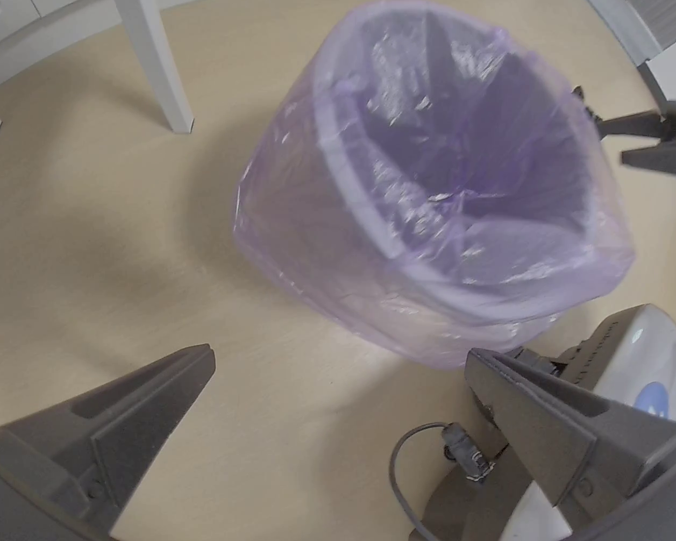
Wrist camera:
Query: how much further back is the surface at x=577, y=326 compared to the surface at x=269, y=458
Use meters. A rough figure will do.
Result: It's 0.15 m farther away.
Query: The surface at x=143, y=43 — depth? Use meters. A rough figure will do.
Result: Roughly 0.16 m from the viewpoint.
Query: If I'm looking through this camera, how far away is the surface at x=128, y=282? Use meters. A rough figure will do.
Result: Maybe 0.29 m.
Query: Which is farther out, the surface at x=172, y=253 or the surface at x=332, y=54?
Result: The surface at x=172, y=253 is the farther one.
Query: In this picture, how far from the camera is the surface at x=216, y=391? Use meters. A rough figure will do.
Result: About 0.31 m.
